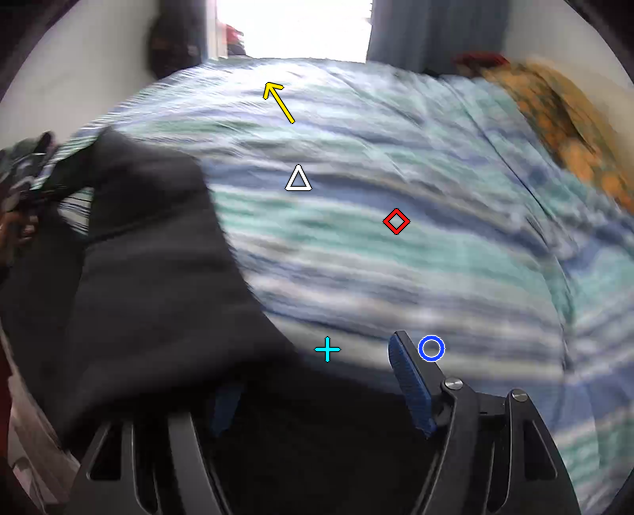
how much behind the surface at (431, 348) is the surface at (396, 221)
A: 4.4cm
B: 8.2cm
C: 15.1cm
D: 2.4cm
B

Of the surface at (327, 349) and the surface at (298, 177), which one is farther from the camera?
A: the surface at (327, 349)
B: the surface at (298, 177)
B

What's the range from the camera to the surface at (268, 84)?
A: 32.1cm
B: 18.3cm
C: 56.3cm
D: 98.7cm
C

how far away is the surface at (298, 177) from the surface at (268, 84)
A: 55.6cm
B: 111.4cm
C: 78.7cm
A

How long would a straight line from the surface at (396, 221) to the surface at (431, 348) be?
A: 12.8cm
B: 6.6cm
A

